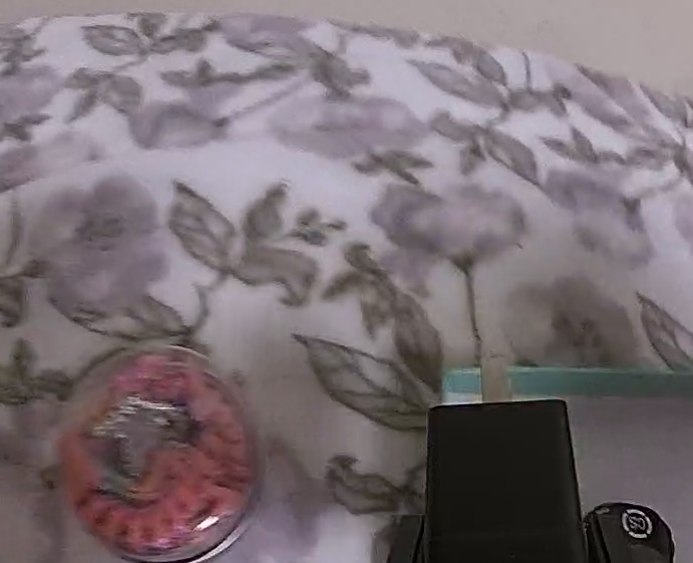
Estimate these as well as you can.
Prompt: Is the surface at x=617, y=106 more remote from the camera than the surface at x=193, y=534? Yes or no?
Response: yes

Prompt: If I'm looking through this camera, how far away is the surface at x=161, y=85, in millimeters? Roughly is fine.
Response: Roughly 325 mm from the viewpoint.

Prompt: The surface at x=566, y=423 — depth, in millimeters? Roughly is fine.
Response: The camera is 105 mm from the surface at x=566, y=423.

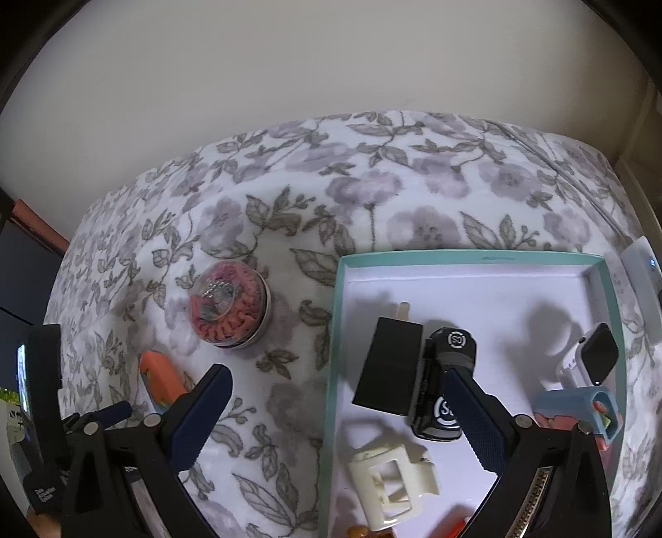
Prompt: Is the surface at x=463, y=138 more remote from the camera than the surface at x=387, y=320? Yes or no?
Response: yes

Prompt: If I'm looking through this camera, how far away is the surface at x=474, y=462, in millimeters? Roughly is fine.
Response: Roughly 124 mm from the viewpoint.

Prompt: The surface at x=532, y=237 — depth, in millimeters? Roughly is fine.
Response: The camera is 174 mm from the surface at x=532, y=237.

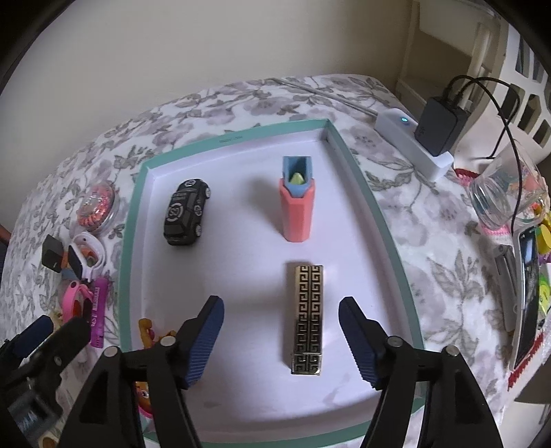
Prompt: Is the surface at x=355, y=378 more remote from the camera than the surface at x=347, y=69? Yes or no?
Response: no

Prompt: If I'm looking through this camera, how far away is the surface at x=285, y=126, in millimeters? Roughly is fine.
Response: Roughly 216 mm from the viewpoint.

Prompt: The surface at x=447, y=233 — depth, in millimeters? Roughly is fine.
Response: The camera is 176 mm from the surface at x=447, y=233.

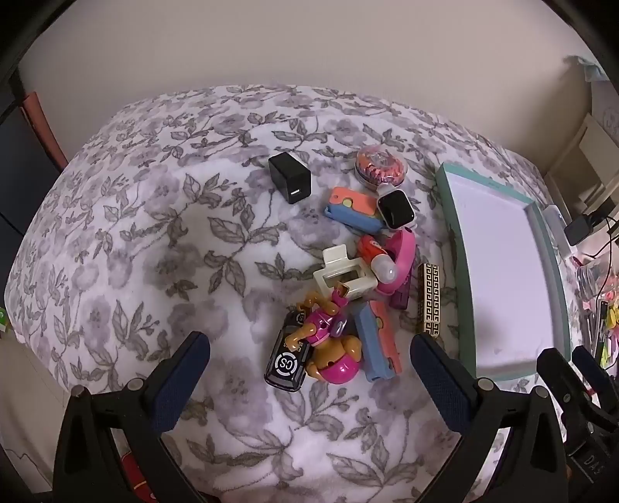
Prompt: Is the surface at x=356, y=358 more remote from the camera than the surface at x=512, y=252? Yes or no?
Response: no

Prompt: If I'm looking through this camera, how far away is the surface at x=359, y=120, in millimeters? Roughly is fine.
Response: Roughly 352 mm from the viewpoint.

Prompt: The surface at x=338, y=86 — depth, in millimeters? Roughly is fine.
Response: The camera is 424 mm from the surface at x=338, y=86.

